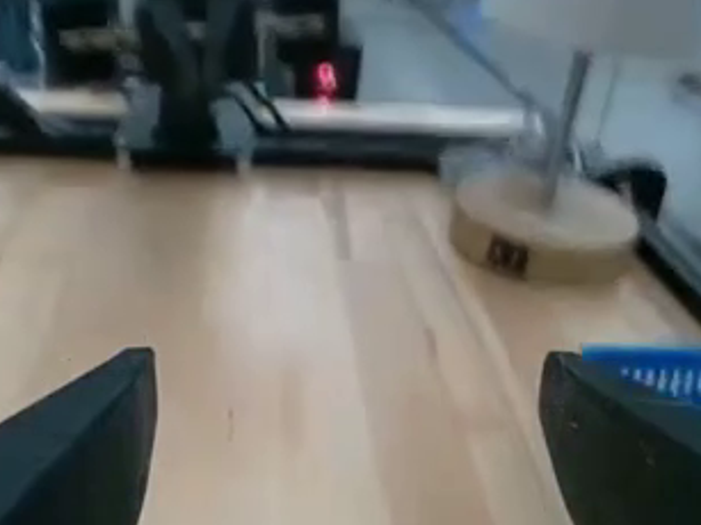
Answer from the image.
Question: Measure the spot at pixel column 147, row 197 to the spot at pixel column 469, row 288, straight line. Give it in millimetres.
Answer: Around 271 millimeters.

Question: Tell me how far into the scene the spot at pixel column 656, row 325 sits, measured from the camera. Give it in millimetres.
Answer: Around 514 millimeters.

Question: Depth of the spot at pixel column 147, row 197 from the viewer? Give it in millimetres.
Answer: Around 603 millimeters.

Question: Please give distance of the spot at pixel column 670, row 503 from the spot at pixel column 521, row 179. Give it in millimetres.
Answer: Around 545 millimeters.

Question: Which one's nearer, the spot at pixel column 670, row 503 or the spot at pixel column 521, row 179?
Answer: The spot at pixel column 670, row 503.

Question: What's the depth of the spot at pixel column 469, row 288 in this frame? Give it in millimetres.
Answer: Around 531 millimeters.

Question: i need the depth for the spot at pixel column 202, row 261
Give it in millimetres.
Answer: Around 524 millimeters.

